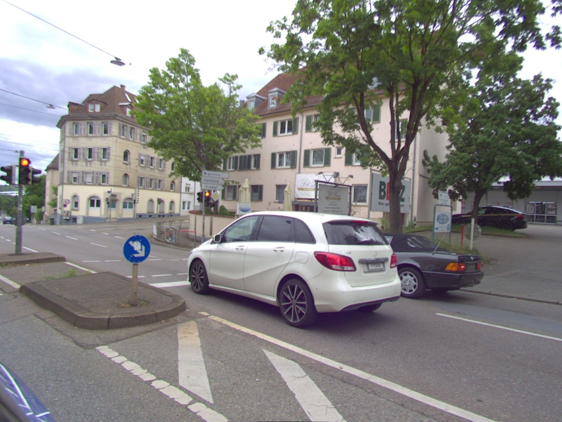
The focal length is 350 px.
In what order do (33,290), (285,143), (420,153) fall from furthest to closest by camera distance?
1. (285,143)
2. (420,153)
3. (33,290)

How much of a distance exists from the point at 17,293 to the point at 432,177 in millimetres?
21377

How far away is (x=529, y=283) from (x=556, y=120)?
51.0 feet

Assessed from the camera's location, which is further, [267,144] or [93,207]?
[93,207]

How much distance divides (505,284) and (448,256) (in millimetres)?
3733

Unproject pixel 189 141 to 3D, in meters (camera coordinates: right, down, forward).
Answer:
(-6.19, -4.58, 24.08)

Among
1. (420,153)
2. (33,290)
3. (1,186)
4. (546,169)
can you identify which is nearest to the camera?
(33,290)

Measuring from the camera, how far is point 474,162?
71.4 ft

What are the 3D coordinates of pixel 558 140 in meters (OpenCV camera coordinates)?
(15.04, -3.69, 18.50)

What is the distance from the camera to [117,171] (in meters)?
45.7

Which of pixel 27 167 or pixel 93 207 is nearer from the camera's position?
pixel 27 167

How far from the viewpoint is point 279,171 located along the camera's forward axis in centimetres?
3193

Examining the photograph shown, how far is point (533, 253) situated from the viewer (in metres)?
13.7

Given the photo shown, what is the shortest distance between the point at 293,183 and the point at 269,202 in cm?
326

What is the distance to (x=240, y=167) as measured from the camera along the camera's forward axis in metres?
35.4

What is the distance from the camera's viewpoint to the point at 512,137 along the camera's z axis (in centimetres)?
1900

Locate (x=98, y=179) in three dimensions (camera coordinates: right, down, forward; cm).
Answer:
(-2347, -396, 4590)

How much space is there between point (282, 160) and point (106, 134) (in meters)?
31.0

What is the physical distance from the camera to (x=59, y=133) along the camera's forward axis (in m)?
53.2

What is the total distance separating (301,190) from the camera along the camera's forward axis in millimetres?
29441

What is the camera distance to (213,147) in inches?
892

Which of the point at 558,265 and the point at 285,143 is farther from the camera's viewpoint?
the point at 285,143

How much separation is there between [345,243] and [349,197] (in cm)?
1261
